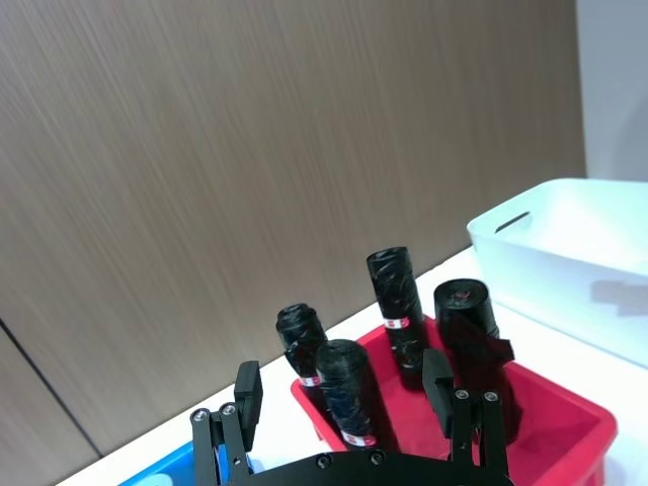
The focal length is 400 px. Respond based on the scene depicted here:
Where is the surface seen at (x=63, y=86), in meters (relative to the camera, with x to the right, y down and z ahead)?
(-0.285, -0.164, 0.429)

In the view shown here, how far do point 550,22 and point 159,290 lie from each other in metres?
0.790

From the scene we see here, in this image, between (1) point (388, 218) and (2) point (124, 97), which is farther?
(1) point (388, 218)

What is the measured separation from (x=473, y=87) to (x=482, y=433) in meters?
0.640

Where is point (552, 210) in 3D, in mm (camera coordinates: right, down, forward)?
(345, -41, 602)

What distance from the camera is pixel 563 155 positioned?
79.7 cm

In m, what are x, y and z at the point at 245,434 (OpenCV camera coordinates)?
(-0.031, 0.077, 0.155)

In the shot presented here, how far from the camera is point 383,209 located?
63.7 centimetres

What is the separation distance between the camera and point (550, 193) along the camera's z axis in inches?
23.49

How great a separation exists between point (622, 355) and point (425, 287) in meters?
0.289

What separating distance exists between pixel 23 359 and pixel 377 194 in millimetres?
509

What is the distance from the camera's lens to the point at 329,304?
2.061 ft

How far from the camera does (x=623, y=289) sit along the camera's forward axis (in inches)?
14.49

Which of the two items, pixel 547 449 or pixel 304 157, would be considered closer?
pixel 547 449

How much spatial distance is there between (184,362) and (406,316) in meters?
0.317

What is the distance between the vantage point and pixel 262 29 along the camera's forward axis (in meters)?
0.504

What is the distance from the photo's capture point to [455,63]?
0.639 meters

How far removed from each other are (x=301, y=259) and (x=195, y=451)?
44.8 centimetres

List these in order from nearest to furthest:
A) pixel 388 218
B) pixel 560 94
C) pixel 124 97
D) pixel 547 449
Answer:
pixel 547 449 < pixel 124 97 < pixel 388 218 < pixel 560 94

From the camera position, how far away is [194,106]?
489 mm

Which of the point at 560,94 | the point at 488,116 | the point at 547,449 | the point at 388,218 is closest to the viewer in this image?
the point at 547,449

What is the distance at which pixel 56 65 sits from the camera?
1.386 feet

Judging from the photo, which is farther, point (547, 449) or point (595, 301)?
point (595, 301)
